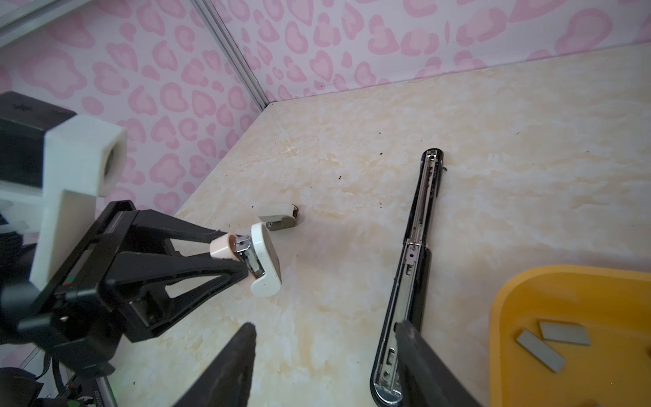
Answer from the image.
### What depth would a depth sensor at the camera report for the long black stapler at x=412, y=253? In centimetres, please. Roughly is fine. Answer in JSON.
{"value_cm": 25}

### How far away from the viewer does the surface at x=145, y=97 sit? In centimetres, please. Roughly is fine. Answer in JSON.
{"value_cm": 58}

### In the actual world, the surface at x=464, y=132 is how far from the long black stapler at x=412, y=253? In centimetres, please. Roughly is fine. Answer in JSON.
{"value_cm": 22}

